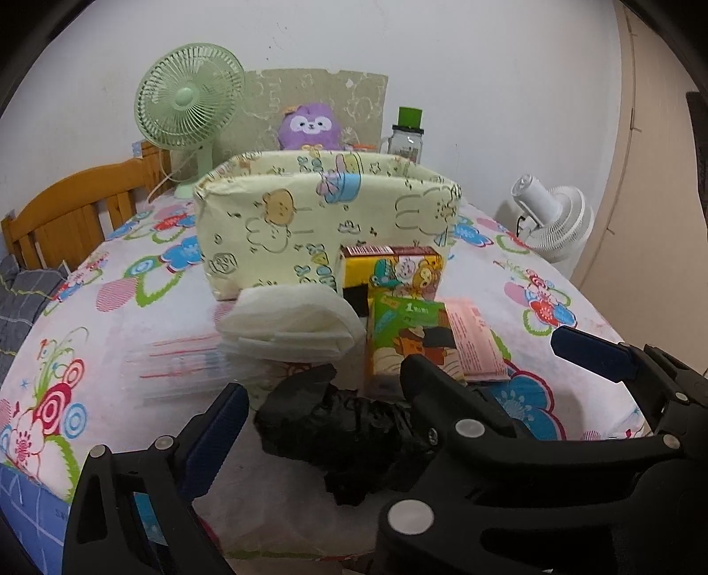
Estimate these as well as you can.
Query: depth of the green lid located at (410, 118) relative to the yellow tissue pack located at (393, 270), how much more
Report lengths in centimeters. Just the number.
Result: 28.9
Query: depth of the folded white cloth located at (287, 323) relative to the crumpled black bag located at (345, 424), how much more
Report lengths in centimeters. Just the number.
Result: 2.7
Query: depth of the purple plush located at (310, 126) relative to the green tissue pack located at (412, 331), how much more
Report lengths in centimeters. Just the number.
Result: 32.1
